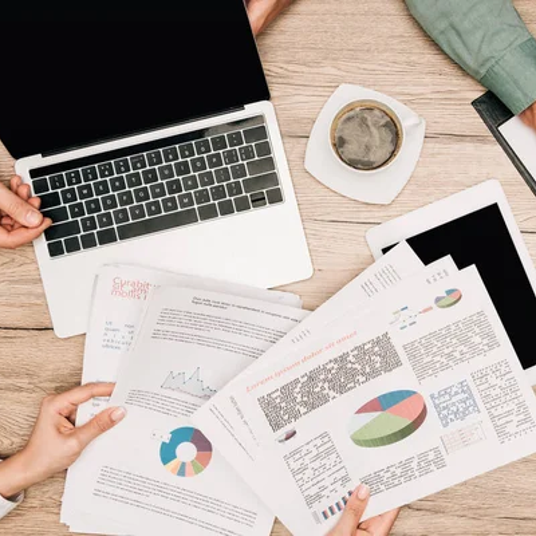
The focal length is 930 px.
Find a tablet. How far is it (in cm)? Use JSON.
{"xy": [496, 265], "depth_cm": 104.7}
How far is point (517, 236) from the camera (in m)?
1.05
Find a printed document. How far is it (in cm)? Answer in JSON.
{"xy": [117, 342], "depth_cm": 105.3}
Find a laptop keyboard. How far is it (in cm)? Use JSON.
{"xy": [158, 186], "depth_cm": 104.3}
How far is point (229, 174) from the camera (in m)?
1.04
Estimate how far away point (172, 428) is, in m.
1.04
